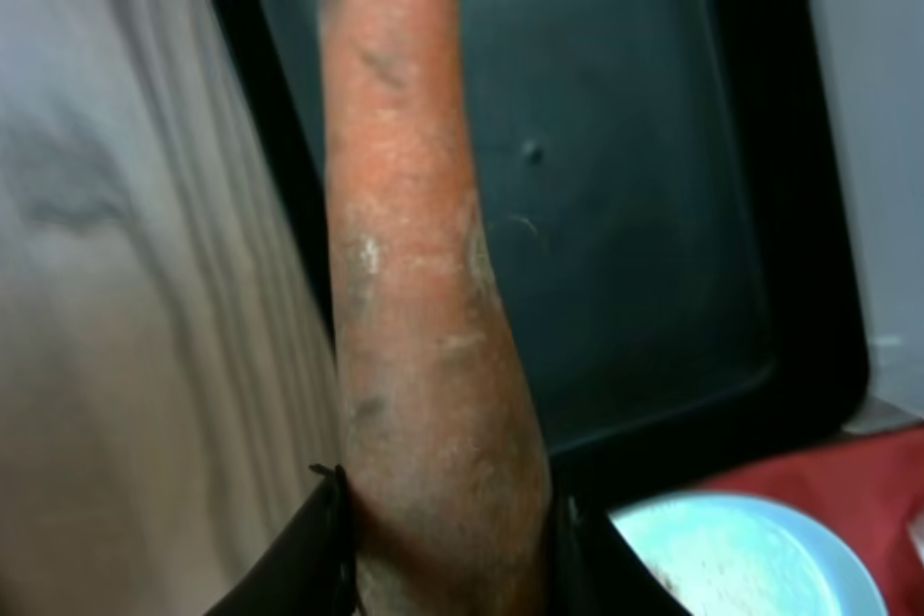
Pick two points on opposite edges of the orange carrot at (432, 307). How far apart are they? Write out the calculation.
True span ≈ 2.9 cm
Edges: (335, 319), (500, 299)
Span in the image = √((500 - 335)² + (319 - 299)²) = 166 px
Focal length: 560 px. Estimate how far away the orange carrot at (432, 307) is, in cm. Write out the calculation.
Depth = focal length · true span / span in the image = 560 · 2.9 / 166 = 9.8 cm
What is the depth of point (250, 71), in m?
0.208
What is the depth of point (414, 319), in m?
0.090
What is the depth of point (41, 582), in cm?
23.0
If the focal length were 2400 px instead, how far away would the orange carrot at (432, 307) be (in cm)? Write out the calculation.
Depth = focal length · true span / span in the image = 2400 · 2.9 / 166 = 41.9 cm
